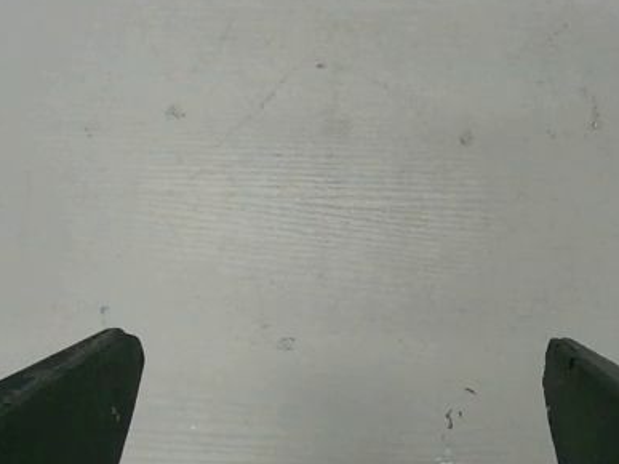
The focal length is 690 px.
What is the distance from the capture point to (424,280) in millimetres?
318

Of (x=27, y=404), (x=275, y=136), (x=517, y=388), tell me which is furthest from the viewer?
(x=275, y=136)

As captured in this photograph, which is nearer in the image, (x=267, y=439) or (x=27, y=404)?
(x=27, y=404)

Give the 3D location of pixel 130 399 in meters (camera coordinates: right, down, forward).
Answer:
(-0.038, 0.035, 0.148)

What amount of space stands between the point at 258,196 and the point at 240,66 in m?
0.062

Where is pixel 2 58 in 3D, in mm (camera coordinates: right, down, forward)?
(-145, -82, 345)

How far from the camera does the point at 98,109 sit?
1.112ft

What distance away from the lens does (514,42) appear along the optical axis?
1.069ft

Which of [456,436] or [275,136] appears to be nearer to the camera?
[456,436]

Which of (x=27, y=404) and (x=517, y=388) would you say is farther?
(x=517, y=388)

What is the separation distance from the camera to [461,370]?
1.026ft

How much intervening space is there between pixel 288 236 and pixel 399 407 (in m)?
0.094

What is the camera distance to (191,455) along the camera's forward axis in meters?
0.319

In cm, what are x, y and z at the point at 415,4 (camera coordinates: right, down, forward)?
(5.1, -10.8, 33.2)

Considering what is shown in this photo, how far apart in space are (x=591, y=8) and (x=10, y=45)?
277mm

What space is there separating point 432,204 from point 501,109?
0.055 metres

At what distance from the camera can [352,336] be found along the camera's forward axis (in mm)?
319

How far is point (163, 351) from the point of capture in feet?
1.067

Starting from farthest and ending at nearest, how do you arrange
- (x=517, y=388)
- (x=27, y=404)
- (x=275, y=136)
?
1. (x=275, y=136)
2. (x=517, y=388)
3. (x=27, y=404)

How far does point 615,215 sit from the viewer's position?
0.314 m

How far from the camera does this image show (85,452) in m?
0.124

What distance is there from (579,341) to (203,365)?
17.5cm

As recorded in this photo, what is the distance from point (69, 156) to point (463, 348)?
0.206 metres
